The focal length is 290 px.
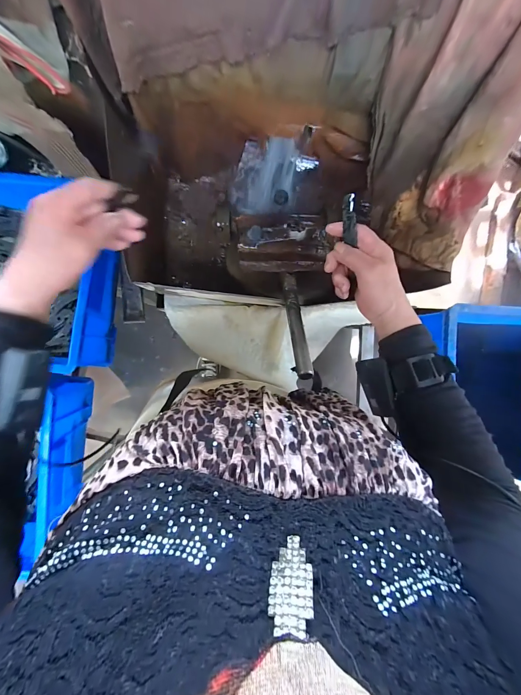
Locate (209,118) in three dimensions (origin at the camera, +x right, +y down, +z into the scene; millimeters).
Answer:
(-69, -312, 392)

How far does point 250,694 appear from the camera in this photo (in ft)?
0.361

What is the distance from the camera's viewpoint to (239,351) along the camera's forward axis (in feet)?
1.855

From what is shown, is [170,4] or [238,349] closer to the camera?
[170,4]

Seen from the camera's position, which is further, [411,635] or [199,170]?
[199,170]

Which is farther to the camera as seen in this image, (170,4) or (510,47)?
(510,47)

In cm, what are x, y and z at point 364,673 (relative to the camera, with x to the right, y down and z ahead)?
(4.6, 14.4, 12.8)

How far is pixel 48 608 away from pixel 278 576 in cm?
10.8

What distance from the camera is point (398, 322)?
13.27 inches

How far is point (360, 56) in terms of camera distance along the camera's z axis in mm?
307

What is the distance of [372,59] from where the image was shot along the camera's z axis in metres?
0.310

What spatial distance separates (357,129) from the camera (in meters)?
0.393

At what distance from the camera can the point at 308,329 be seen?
58.1 cm

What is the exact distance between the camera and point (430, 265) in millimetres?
431

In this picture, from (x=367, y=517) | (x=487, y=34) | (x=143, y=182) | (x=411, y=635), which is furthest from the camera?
(x=143, y=182)

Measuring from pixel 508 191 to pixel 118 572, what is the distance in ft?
6.004

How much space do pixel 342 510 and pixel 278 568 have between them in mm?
54

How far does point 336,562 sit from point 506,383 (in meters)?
0.781

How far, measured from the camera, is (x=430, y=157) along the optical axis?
0.419m

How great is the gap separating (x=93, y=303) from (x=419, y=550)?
51.1cm

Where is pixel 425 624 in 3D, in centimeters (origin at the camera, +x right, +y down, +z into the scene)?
(8.6, 14.4, 15.0)

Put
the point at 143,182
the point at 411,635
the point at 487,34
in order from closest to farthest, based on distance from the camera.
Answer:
the point at 411,635
the point at 487,34
the point at 143,182

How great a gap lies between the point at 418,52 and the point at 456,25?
0.114ft
